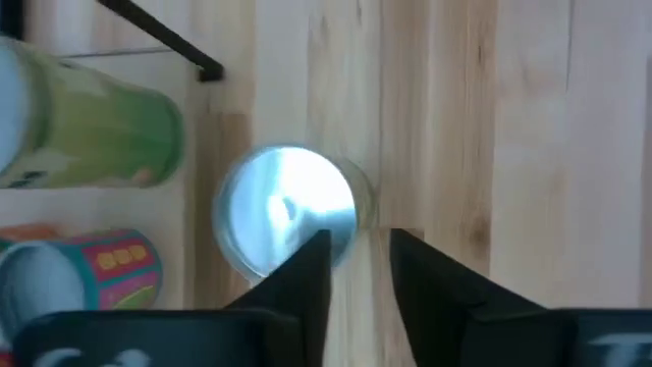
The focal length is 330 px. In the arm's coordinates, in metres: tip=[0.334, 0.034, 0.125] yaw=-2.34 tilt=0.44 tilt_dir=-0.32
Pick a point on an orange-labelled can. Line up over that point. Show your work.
Orange-labelled can: pixel (288, 208)
Spot straight below the gripper: (380, 222)
Error right in the picture ≈ -0.034 m
Error up in the picture ≈ 0.012 m
Picture right, in the arm's axes = (cos(yaw), sin(yaw)) = (cos(-2.34), sin(-2.34)) = (-0.696, -0.718)
Picture up, in the arm's axes = (-sin(yaw), cos(yaw)) = (0.718, -0.696)
Move = error right × picture right + error up × picture up = -0.034 × (-0.696, -0.718) + 0.012 × (0.718, -0.696) = (0.032, 0.016) m
New position = tip + move = (0.334, 0.034) + (0.032, 0.016) = (0.366, 0.050) m
Distance to move = √(0.032² + 0.016²) = 0.036 m
Lined up to begin with (within 0.02 m)? 0.036 ≥ 0.02, so no
